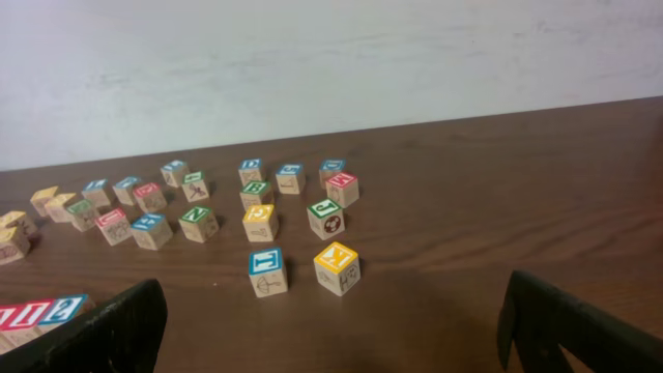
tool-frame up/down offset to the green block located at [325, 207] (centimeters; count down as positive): 10
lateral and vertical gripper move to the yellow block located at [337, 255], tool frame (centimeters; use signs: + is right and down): (1, 11)
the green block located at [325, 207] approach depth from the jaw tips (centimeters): 25
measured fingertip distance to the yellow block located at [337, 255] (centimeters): 21
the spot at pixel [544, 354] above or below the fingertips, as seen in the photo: below
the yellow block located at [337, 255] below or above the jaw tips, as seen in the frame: above
